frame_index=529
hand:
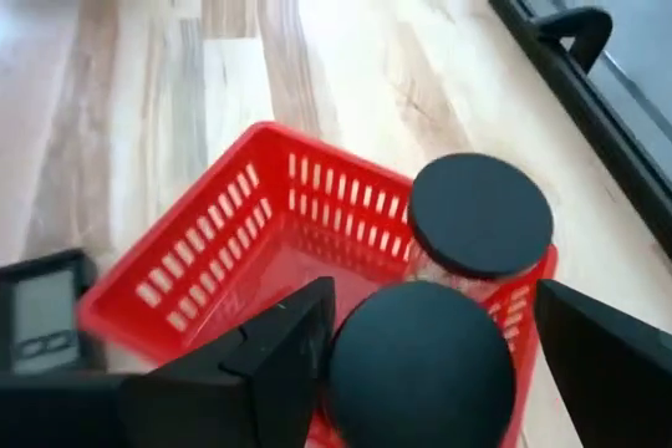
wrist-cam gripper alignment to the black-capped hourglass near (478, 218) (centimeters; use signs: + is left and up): -1.4, +1.4
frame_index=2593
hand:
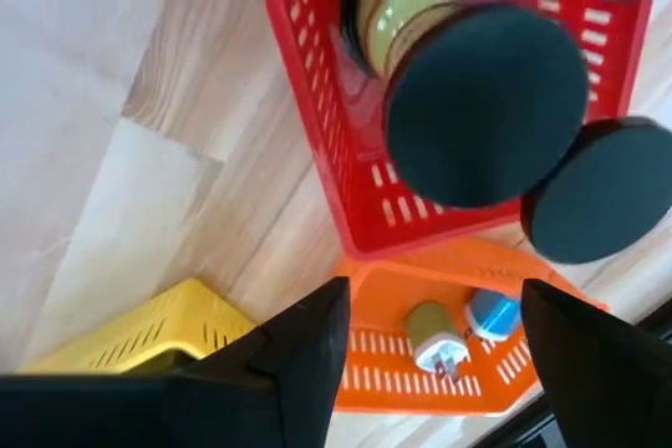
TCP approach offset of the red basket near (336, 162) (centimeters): 5.3
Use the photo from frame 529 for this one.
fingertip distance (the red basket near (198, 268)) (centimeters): 12.5
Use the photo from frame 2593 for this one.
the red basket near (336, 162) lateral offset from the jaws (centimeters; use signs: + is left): +3.3
